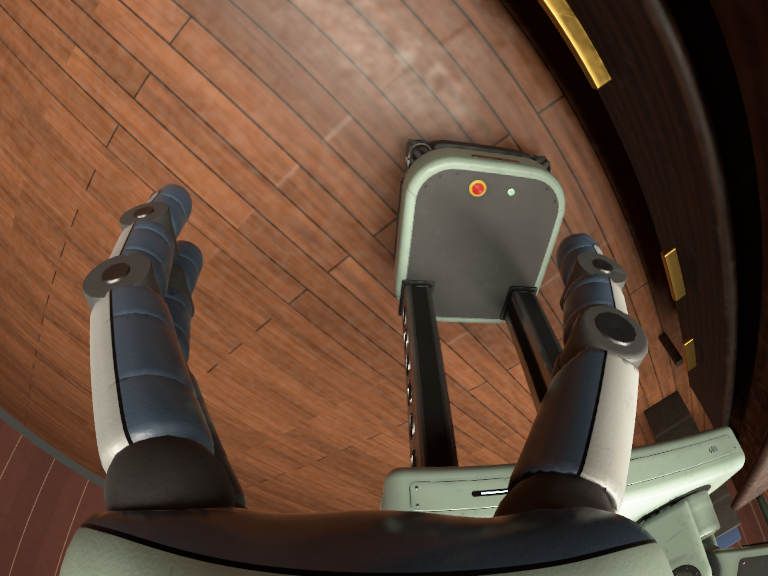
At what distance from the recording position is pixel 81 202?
1.208 metres

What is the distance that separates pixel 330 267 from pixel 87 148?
3.682 feet

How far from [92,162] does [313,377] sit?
4.667 feet

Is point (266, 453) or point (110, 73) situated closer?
point (110, 73)

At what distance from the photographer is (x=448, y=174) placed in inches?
37.11

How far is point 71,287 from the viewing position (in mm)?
1473

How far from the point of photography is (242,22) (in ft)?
2.906

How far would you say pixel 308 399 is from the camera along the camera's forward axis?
192.2 centimetres

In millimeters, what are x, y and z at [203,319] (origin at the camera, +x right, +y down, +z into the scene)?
(-831, 145, 1586)

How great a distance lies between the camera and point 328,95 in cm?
104.5

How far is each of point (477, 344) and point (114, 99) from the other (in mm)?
1821

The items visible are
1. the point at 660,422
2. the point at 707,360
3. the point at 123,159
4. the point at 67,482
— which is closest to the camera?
the point at 707,360

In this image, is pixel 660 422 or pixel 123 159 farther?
pixel 660 422

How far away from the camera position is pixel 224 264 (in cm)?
141.1

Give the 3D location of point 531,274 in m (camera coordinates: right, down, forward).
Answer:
(0.470, -0.043, 1.132)

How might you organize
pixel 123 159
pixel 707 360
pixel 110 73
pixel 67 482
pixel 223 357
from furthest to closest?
pixel 67 482 > pixel 223 357 > pixel 123 159 > pixel 110 73 > pixel 707 360

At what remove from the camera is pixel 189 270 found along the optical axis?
0.385 feet

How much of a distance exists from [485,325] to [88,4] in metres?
2.073

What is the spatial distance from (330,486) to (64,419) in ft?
8.102

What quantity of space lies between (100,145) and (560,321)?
6.880ft

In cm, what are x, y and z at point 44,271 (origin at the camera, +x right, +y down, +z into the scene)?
(-180.0, -8.7, 141.0)

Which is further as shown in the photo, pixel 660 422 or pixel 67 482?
pixel 67 482

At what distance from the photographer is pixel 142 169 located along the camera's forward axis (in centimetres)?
115.3
